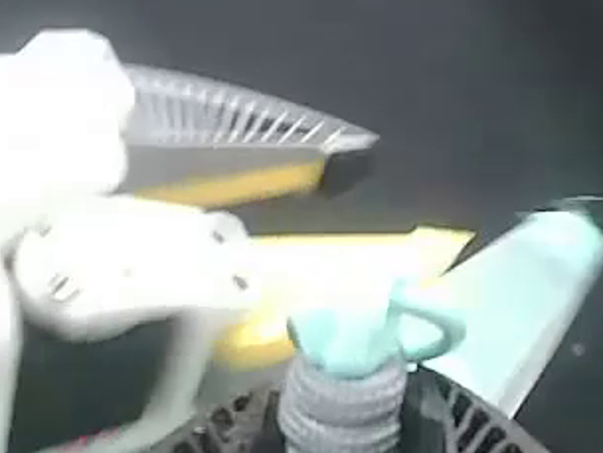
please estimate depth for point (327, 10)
44.9 cm.
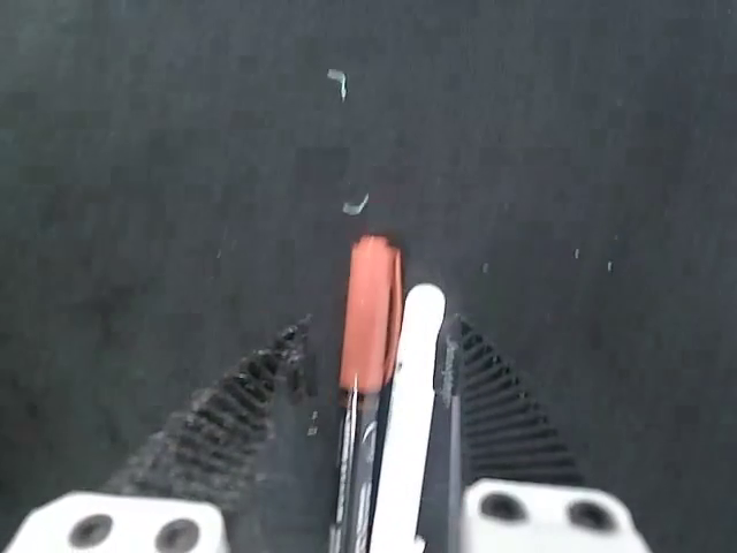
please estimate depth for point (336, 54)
14.9 cm.
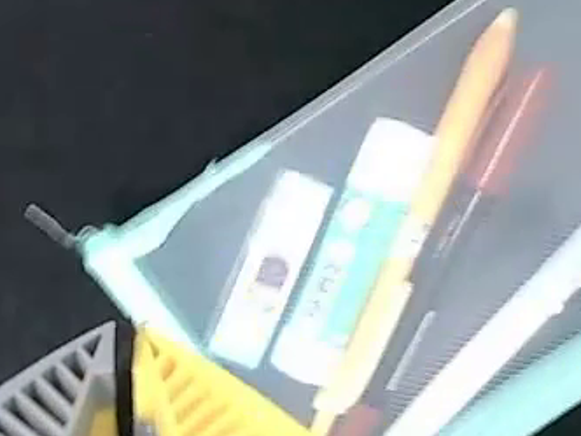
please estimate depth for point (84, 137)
24.1 cm.
